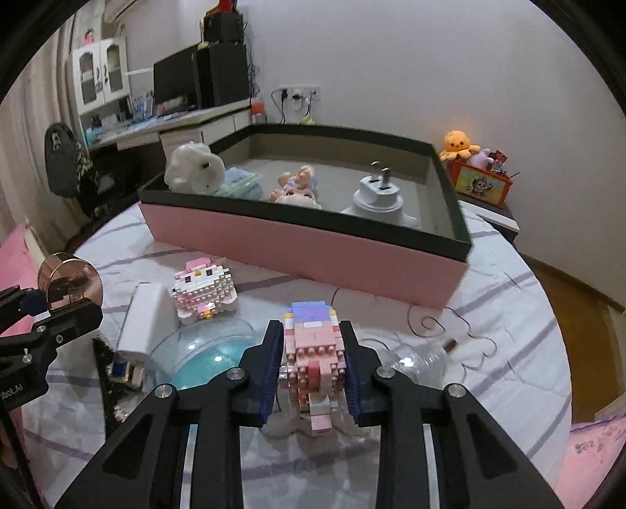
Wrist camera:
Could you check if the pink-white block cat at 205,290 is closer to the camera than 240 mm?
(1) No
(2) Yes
2
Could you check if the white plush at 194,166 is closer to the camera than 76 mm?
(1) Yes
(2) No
2
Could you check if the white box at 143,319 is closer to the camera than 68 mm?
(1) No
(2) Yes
1
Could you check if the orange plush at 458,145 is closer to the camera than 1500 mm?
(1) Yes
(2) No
1
